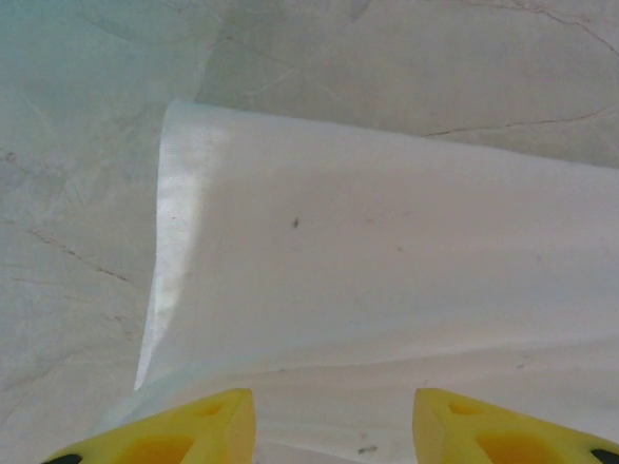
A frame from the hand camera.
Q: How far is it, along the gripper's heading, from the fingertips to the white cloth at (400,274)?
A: 2.4 in
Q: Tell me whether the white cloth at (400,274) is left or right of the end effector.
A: right
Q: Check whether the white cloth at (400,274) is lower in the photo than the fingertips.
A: no
